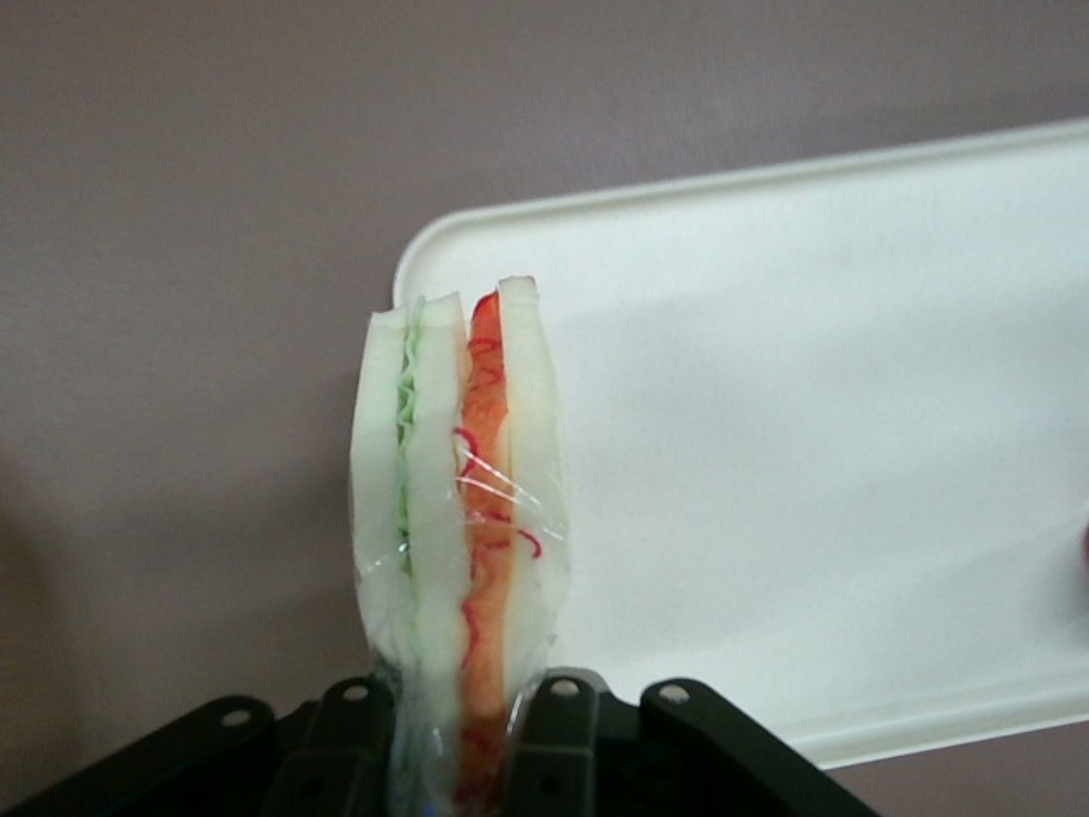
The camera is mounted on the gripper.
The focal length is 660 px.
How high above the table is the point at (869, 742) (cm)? about 0.0 centimeters
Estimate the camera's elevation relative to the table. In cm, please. about 28.4 centimeters
